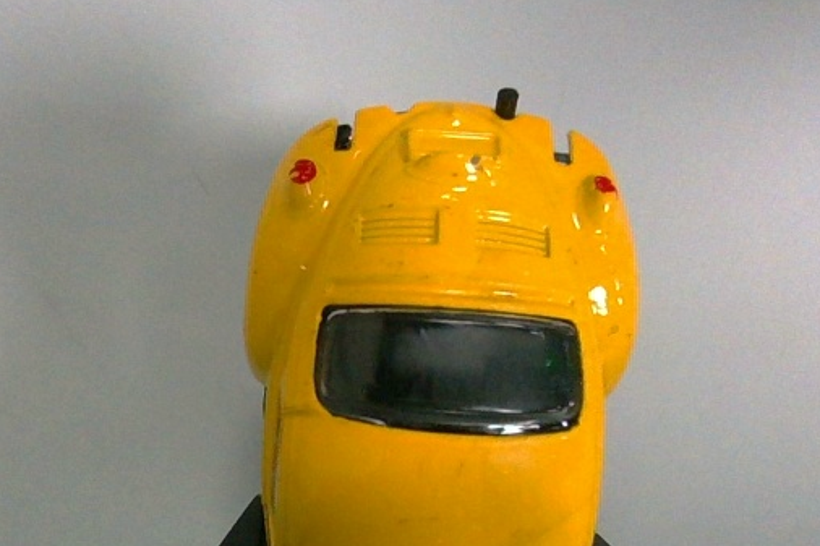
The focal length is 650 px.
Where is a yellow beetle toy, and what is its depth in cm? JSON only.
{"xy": [441, 435], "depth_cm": 6.6}
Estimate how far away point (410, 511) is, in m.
0.07
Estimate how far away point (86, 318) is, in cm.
14.9
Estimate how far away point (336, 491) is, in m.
0.07
